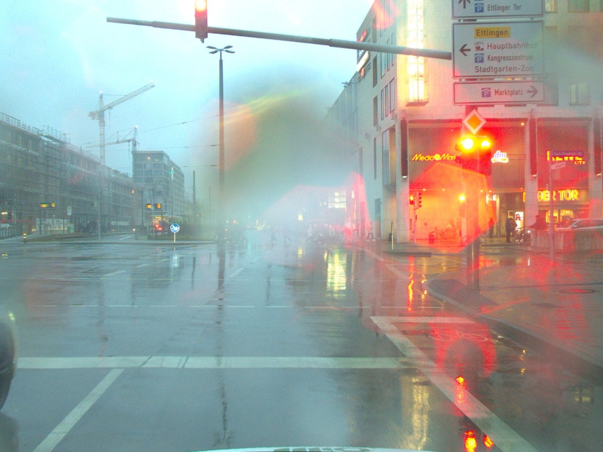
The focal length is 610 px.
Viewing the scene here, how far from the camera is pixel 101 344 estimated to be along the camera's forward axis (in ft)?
25.1

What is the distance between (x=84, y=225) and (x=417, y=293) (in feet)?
236

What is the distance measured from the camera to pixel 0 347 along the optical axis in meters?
4.74

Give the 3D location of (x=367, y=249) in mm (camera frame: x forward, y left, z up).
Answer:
(59745, -6484, -2212)

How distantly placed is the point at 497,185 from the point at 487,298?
42165mm

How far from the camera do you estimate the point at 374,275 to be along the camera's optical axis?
59.6m

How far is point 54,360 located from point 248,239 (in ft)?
134

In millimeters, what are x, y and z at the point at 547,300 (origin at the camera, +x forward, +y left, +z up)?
(11599, -4649, -1338)

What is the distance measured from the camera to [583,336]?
7.72 m

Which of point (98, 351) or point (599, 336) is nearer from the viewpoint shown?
point (98, 351)

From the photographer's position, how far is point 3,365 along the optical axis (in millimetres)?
4658

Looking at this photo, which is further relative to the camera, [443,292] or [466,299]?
[443,292]

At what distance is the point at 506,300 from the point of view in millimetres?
11725

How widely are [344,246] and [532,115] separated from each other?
2097 centimetres

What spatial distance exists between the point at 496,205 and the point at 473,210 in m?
12.5

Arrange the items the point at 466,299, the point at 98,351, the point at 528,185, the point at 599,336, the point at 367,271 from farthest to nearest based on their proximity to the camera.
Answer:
1. the point at 367,271
2. the point at 528,185
3. the point at 466,299
4. the point at 599,336
5. the point at 98,351

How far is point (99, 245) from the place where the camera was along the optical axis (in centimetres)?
4138

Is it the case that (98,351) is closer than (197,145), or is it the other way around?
(98,351)

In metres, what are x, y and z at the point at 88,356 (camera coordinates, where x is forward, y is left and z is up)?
(6.81, 2.39, -1.40)

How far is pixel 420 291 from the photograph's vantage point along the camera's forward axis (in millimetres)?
13841

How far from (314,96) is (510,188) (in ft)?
65.5

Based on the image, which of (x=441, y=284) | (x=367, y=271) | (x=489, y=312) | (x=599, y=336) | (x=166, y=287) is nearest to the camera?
(x=599, y=336)

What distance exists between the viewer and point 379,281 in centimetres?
5950
